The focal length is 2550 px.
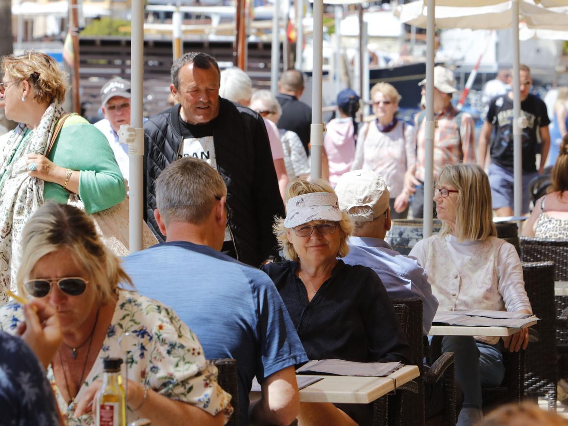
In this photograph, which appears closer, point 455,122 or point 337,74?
point 455,122

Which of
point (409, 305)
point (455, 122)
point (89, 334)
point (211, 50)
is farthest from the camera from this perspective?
point (211, 50)

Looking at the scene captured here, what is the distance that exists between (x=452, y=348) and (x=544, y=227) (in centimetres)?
471

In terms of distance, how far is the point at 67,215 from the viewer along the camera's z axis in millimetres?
6419

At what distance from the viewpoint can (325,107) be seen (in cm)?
4565

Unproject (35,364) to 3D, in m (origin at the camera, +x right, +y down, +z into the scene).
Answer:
(-0.50, 0.30, 5.10)

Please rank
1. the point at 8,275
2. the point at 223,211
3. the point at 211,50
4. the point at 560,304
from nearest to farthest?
the point at 223,211, the point at 8,275, the point at 560,304, the point at 211,50

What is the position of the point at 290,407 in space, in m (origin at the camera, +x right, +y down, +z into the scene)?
(0.02, 0.56, 7.32)

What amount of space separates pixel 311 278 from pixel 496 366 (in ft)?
6.97

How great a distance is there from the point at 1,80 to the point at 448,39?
5895 centimetres

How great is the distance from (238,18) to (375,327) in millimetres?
24761

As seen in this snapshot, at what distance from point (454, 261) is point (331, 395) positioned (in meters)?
4.29

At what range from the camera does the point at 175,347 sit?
6.39 metres

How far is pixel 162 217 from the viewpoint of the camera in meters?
7.70

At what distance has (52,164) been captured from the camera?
10.9 m

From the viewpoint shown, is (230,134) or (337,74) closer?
(230,134)

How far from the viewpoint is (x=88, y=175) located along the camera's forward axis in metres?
11.1

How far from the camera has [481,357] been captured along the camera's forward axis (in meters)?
11.2

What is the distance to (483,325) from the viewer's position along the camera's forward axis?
401 inches

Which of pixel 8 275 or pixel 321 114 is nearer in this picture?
pixel 8 275

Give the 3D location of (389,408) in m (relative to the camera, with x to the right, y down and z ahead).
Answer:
(0.36, 0.67, 8.75)

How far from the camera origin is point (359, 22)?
134 ft

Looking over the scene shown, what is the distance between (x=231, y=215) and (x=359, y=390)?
4519 mm
